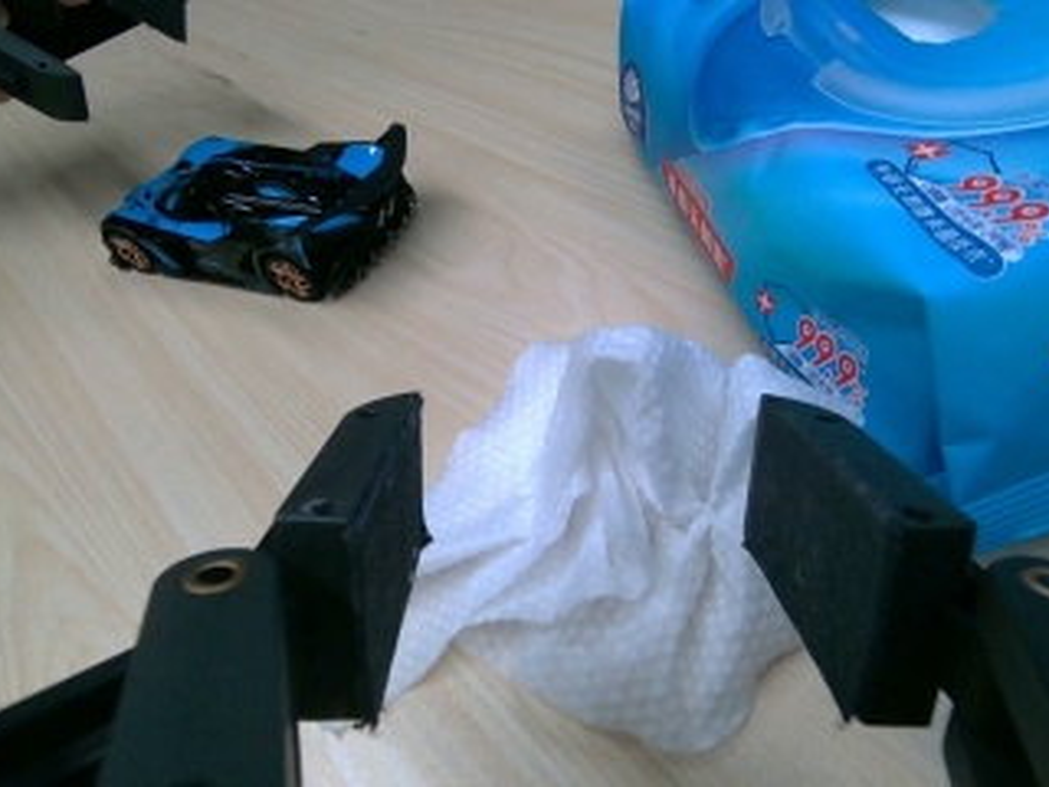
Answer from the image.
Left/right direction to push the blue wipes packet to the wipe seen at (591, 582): left.
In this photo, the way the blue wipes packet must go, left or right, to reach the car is left.
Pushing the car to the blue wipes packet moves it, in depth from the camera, closer
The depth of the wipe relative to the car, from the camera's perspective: closer.
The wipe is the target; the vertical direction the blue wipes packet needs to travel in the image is down.
